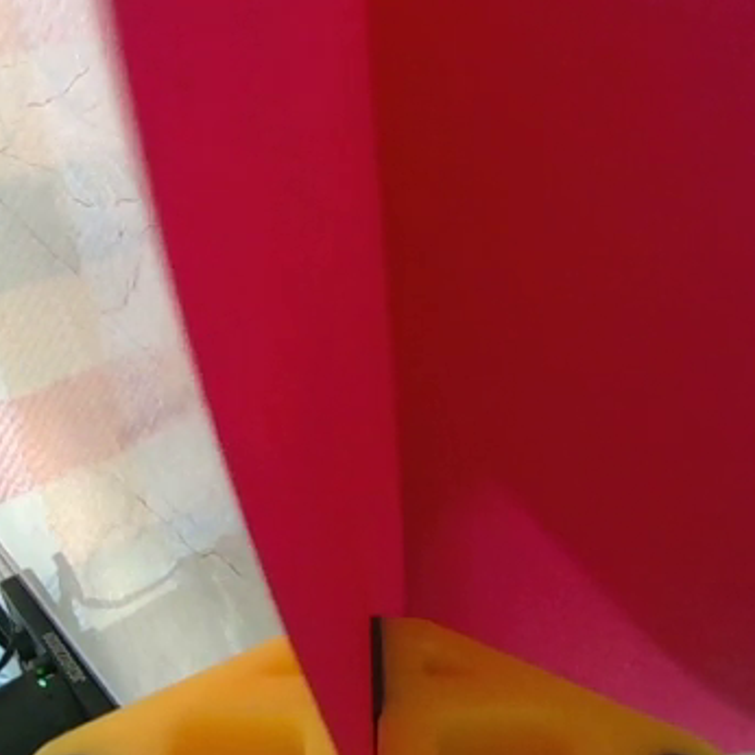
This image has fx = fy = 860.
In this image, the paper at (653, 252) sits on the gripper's right.
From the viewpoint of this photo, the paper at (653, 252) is 8 cm away.
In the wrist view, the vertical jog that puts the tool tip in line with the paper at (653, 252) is 5 cm up.
